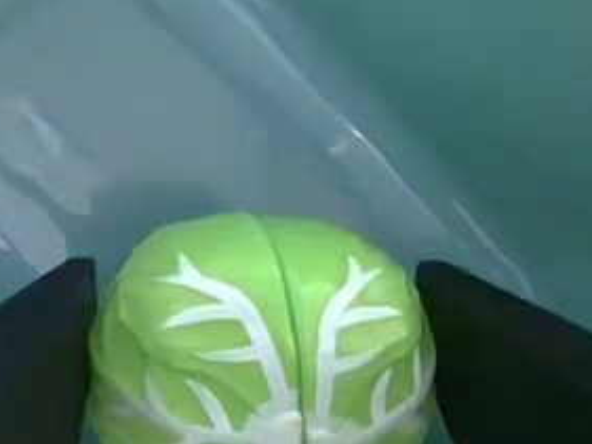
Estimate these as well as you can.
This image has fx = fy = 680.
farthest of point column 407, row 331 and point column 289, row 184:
Point column 289, row 184.
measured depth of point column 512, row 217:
13.3cm.
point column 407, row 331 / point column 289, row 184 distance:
4.3cm.
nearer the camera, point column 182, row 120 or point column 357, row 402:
Point column 357, row 402.
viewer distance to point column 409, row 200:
13.6cm.
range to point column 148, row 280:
9.2cm.
